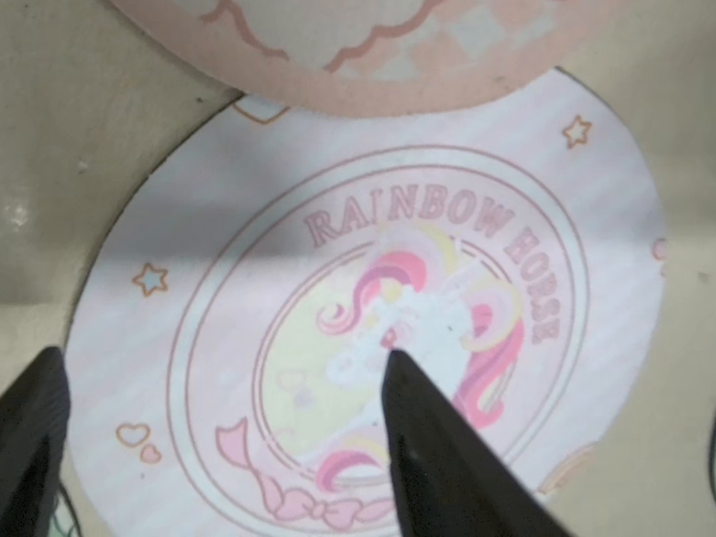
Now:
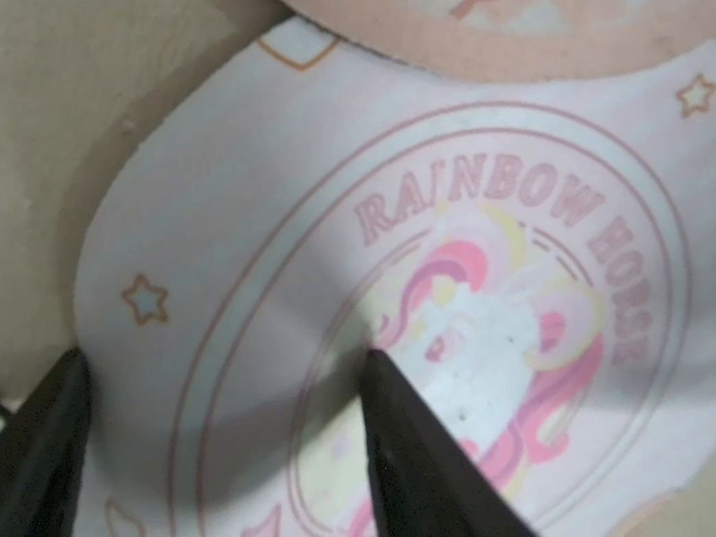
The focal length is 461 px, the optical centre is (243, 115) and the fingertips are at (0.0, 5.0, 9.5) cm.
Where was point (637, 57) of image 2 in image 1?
[481, 93]
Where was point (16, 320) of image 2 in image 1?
out of view
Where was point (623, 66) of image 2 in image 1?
[470, 100]
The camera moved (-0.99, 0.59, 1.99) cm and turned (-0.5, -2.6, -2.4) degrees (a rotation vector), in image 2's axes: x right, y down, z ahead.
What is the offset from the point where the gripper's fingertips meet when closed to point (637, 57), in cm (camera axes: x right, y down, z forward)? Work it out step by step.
In image 1: (481, 93)
Lens distortion: small
With the camera's turn undone = (481, 93) rotated by (0.5, 2.6, 2.4) degrees = (509, 99)
Shift in x = 509 - 637 = -128 px
Pixels from centre = 509 - 243 = 266 px
Depth = (focal length × move right - pixels from centre × move ahead) / shift = (461 × (-0.99) - 266 × 1.99) / (-128) = (-456.39 - 529.34) / (-128) = -985.73 / (-128) = 7.7 cm
Right of the camera = (x - centre x) × depth / focal length = (637 - 243) × 7.7 / 461 = 6.6 cm
Down from the camera = (y - centre y) × depth / focal length = (57 - 115) × 7.7 / 461 = -1.0 cm
From the fingertips = (right, down, depth) - fingertips = (6.6, -1.0, 7.7) - (0.0, 5.0, 9.5) = (6.6, -6.0, -1.8) cm
Between the fingers? no
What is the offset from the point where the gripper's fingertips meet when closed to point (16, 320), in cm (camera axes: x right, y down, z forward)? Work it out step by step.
In image 1: out of view, so can't triangulate
Depth ≈ 8.3 cm
Right of the camera ≈ -4.1 cm
Down from the camera ≈ 3.5 cm
From the fingertips = (right, down, depth) - fingertips = (-4.1, 3.5, 8.3) - (0.0, 5.0, 9.5) = (-4.1, -1.5, -1.2) cm
Between the fingers? no
